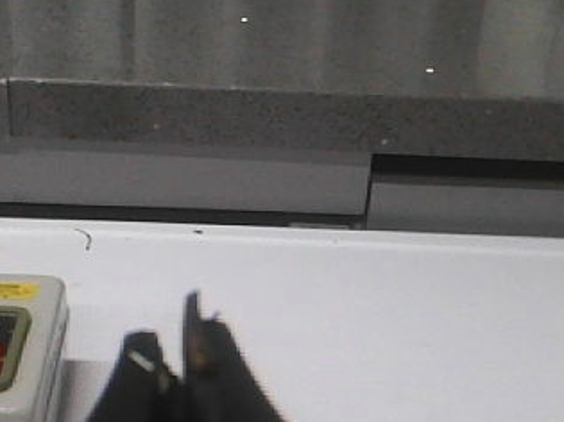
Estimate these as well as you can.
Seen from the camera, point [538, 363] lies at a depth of 0.462 m.
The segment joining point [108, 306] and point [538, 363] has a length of 0.218 m.
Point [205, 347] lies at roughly 0.106 m from the camera.
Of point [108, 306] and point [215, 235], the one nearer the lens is point [108, 306].
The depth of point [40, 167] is 0.543 m.
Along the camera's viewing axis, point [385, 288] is 0.512 m out.
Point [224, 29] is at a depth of 0.637 m.
